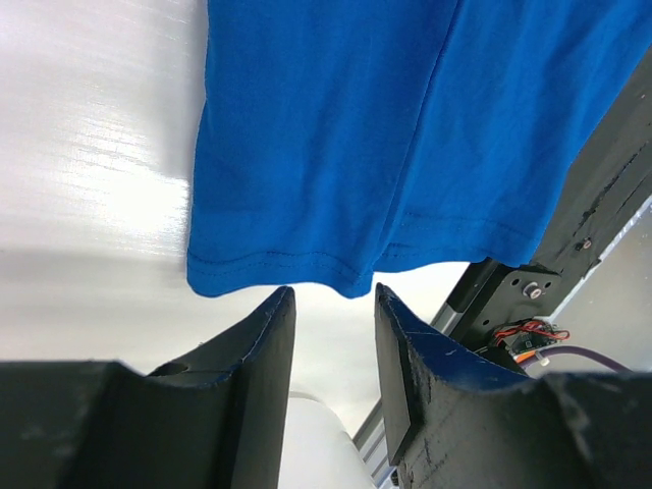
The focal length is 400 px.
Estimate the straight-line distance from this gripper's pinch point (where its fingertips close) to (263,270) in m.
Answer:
0.060

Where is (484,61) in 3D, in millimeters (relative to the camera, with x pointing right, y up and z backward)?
(69, 83, -178)

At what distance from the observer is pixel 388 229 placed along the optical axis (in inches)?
7.76

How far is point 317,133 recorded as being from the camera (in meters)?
0.168

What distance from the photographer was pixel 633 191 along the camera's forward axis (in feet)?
0.938

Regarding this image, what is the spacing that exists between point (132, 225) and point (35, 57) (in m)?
0.067

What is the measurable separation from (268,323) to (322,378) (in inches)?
7.75

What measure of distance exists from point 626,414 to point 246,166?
15.1cm

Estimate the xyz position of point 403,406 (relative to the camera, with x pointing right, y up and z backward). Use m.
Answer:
(0.014, -0.032, -0.078)

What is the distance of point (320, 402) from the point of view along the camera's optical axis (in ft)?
0.936

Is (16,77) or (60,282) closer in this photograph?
(16,77)

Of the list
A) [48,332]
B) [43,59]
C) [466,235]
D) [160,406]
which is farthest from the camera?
[466,235]

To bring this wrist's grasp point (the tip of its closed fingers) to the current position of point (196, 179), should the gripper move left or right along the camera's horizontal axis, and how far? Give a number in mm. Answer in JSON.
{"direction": "left", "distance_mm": 55}

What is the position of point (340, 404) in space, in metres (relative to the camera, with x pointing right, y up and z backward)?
(0.008, -0.128, -0.318)

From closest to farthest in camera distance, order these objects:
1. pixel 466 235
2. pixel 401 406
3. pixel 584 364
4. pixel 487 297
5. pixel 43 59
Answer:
pixel 401 406, pixel 43 59, pixel 466 235, pixel 487 297, pixel 584 364

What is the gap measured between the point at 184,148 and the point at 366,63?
7.9cm

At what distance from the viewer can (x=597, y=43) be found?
7.76 inches

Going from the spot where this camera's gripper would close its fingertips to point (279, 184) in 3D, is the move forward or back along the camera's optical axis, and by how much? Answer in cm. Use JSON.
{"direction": "forward", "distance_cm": 2.5}

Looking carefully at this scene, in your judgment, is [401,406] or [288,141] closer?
[401,406]

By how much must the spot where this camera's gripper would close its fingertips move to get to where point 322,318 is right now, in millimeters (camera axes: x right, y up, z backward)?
(-6, -26, -97)

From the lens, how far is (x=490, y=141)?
205 mm

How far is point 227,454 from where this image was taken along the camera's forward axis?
0.209 ft

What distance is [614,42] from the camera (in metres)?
0.203

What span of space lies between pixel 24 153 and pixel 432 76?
15.7 cm

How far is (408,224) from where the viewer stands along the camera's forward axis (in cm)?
21.8

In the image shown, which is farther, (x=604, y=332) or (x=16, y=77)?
(x=604, y=332)

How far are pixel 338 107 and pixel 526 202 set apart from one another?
0.441ft
